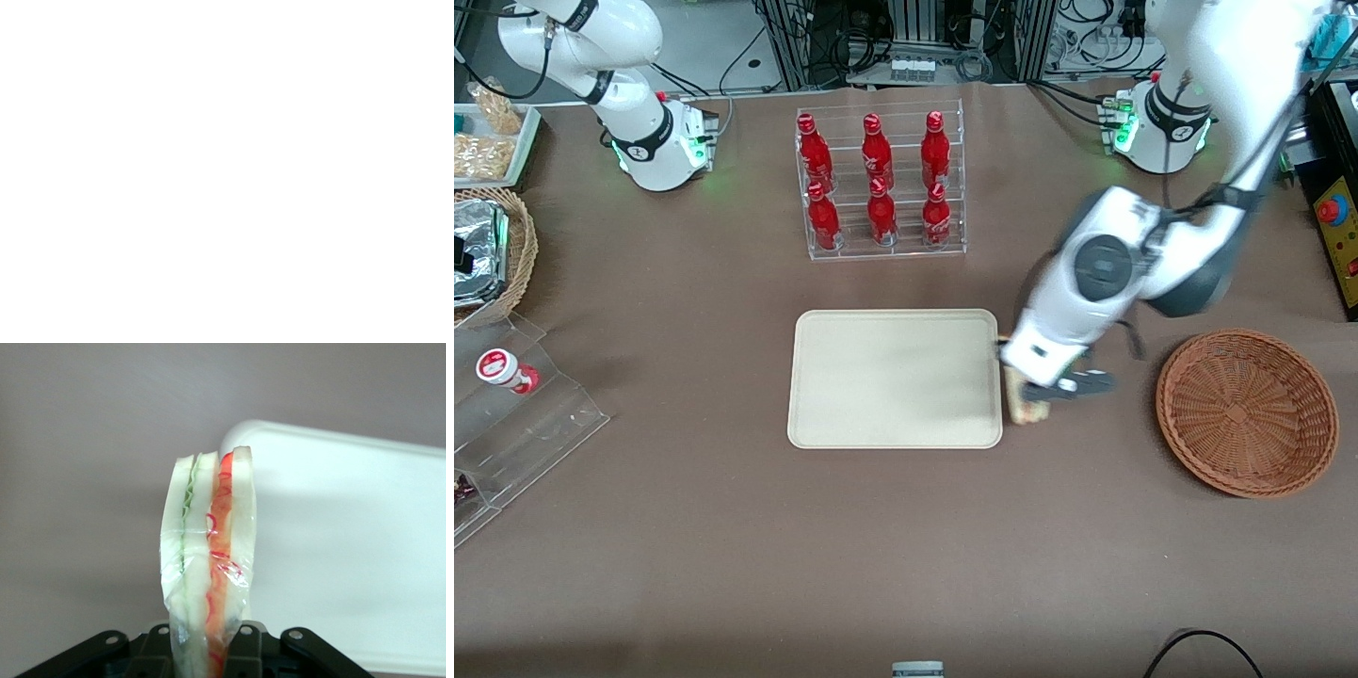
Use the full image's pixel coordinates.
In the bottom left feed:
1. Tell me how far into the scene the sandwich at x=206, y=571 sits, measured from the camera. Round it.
11 centimetres
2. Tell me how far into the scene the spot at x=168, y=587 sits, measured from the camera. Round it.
11 centimetres
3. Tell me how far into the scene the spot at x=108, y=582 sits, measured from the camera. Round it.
31 centimetres
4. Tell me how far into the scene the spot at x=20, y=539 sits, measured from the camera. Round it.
30 centimetres
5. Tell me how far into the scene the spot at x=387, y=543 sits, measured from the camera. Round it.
31 centimetres
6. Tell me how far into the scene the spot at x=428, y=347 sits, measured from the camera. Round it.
27 centimetres
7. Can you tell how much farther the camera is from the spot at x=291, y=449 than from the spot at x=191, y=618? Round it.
18 centimetres
